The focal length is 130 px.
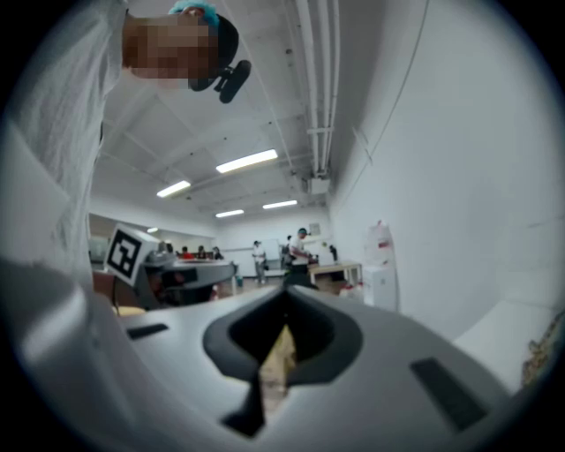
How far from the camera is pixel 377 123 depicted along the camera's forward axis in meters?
1.022

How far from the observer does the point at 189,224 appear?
16.306 feet

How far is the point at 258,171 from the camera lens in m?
3.511

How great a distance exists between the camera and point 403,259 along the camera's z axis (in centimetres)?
100.8

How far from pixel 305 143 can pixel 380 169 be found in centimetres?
222.7

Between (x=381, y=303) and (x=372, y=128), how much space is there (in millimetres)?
1912

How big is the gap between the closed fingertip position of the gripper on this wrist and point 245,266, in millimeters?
6457

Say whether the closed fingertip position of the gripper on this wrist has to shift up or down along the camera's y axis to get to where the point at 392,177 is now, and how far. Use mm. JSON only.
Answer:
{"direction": "up", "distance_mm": 497}

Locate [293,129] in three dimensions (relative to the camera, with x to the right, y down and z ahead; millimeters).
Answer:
(161, -2017, 2520)

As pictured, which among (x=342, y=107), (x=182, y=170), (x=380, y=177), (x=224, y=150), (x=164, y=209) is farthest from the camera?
(x=164, y=209)

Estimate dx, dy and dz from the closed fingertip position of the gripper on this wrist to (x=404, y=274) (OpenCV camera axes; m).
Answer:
(1.157, 0.446, 0.878)

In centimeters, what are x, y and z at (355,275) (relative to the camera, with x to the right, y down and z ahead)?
(160.3, 123.3, 275.4)

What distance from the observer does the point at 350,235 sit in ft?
9.364

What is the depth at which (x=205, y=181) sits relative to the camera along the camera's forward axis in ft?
12.037

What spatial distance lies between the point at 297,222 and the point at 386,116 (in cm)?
510.3

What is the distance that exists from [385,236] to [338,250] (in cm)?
342.1

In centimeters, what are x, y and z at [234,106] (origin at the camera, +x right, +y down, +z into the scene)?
(-93.2, -210.0, 185.0)

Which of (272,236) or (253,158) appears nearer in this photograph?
(253,158)

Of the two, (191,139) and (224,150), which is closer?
(191,139)

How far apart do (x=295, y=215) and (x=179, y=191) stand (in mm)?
4705

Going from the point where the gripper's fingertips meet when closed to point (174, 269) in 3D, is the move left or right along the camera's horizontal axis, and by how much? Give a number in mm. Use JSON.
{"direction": "left", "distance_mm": 144}

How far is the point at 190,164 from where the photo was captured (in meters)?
3.022

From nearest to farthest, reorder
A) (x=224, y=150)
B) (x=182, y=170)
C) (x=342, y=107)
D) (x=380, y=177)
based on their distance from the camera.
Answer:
(x=380, y=177) → (x=342, y=107) → (x=224, y=150) → (x=182, y=170)

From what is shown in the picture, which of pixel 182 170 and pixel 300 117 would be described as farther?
pixel 182 170

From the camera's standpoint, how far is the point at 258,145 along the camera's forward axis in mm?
2868

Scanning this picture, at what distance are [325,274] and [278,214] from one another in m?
3.272

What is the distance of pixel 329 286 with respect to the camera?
3.540m
